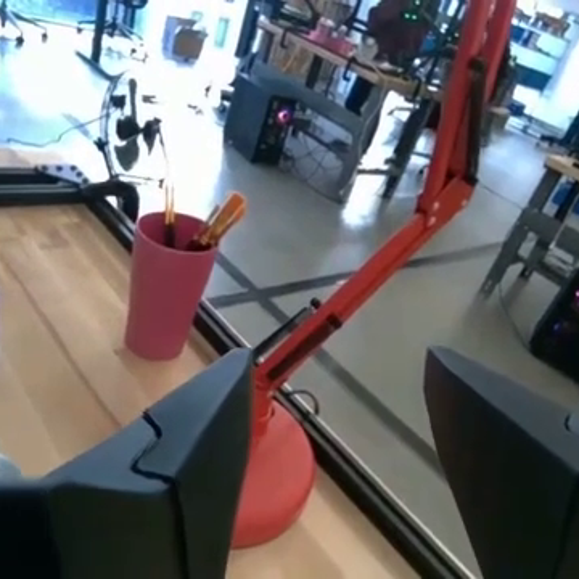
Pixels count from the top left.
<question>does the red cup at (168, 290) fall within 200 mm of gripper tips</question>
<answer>no</answer>
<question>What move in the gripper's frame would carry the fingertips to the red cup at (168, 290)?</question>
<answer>left 130 mm, then down 113 mm, then forward 339 mm</answer>
